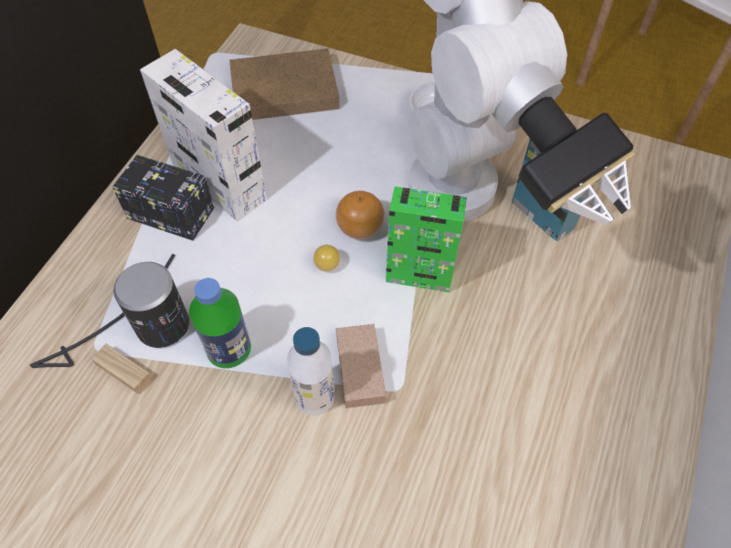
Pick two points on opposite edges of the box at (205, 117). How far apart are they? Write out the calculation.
True span ~ 24.7 cm
Edge pixels: (184, 56), (240, 219)
Span in pixels = sqrt((240 - 184)**2 + (219 - 56)**2) = 172 px
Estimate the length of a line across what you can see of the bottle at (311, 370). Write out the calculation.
True span ~ 4.9 cm
Edge pixels: (289, 375), (331, 367)
Span in pixels = sqrt((331 - 289)**2 + (375 - 367)**2) = 43 px
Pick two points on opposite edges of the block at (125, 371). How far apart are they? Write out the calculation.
True span ~ 8.1 cm
Edge pixels: (98, 352), (146, 385)
Span in pixels = sqrt((146 - 98)**2 + (385 - 352)**2) = 58 px
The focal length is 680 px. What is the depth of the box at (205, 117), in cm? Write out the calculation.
Depth = focal length * true span / span in pixels = 680 * 24.7 / 172 = 97.7 cm
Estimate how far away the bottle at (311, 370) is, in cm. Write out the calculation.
Depth = focal length * true span / span in pixels = 680 * 4.9 / 43 = 77.5 cm
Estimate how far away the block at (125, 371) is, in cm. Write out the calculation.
Depth = focal length * true span / span in pixels = 680 * 8.1 / 58 = 95.0 cm
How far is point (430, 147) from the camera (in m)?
0.967
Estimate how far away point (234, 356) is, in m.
0.903
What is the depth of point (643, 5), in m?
2.565
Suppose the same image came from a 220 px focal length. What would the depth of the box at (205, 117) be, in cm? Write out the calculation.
Depth = focal length * true span / span in pixels = 220 * 24.7 / 172 = 31.6 cm
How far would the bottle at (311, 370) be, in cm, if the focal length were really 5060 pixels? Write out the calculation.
Depth = focal length * true span / span in pixels = 5060 * 4.9 / 43 = 576.6 cm
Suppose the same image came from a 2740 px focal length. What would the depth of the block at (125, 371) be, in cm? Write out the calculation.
Depth = focal length * true span / span in pixels = 2740 * 8.1 / 58 = 382.7 cm
